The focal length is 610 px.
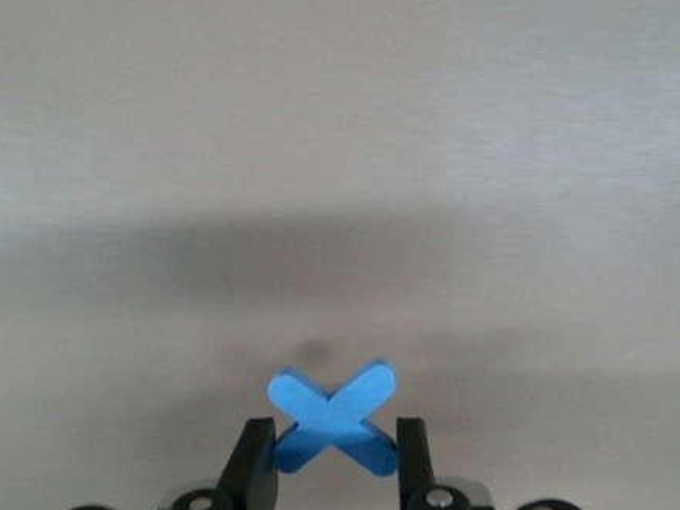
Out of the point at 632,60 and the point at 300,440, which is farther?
the point at 632,60

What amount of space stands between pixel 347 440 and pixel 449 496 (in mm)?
37

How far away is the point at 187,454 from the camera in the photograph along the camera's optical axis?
0.219 m

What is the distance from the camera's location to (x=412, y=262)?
20.2cm

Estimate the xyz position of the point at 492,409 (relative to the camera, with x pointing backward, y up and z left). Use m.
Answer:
(-0.203, -0.052, -0.051)

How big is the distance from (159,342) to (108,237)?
0.041 m

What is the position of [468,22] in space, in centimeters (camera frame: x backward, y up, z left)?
(-19.2, 7.6, -4.2)

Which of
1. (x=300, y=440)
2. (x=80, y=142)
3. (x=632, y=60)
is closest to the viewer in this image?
(x=300, y=440)

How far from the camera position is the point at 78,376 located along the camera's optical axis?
22.1 centimetres

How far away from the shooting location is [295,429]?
0.492 feet

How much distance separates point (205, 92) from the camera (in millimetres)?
205

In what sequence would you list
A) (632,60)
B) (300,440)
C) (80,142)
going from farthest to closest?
(80,142)
(632,60)
(300,440)

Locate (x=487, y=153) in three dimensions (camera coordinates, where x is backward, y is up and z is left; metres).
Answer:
(-0.196, 0.033, -0.049)

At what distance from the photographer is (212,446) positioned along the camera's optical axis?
21.7 cm

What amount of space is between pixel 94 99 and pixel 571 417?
7.70 inches

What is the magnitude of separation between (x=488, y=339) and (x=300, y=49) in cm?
11.6

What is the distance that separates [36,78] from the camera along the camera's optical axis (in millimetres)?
212

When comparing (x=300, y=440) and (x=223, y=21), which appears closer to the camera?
(x=300, y=440)

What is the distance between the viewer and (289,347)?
0.210m

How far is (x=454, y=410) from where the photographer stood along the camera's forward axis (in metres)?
0.205

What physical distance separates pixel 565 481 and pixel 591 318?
0.056 metres

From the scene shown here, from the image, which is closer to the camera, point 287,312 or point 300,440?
point 300,440

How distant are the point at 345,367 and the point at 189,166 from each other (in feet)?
0.286
